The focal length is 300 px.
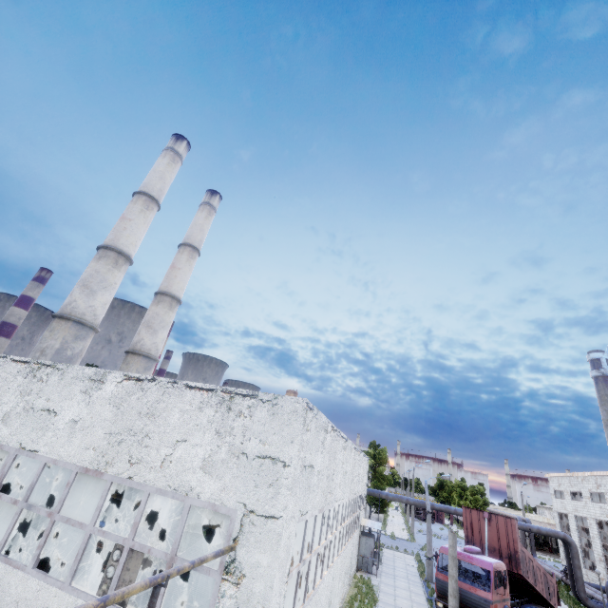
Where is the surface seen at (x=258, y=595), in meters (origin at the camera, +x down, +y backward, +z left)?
(6.13, -6.40, 0.95)

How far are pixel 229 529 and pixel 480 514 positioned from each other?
1981cm

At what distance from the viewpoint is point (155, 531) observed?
1238cm

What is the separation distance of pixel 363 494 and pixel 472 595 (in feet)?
38.3

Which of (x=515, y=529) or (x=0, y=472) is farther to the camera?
(x=515, y=529)

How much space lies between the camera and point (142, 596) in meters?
7.36

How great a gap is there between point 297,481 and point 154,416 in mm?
4624

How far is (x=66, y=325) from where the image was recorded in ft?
68.3

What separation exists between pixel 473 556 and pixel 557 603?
8.89 metres

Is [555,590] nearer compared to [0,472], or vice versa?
[0,472]

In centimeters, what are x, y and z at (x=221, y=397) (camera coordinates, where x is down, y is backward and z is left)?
(271, -880, 238)

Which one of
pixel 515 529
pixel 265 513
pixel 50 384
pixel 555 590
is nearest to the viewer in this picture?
pixel 265 513

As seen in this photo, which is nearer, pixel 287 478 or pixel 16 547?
pixel 287 478

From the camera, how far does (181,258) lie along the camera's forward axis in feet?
104

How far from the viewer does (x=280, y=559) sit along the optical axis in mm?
6762

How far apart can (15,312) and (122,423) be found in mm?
91765

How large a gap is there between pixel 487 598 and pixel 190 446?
17.3 metres

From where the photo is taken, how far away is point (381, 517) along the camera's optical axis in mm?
45906

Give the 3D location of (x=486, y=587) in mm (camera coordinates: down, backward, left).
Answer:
(14590, -15641, -9409)

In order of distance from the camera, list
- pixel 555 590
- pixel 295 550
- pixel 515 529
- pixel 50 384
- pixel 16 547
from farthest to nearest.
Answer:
1. pixel 295 550
2. pixel 555 590
3. pixel 515 529
4. pixel 16 547
5. pixel 50 384

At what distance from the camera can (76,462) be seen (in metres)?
8.92

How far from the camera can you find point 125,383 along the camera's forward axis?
9.86 meters

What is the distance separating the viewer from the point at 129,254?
81.8 ft
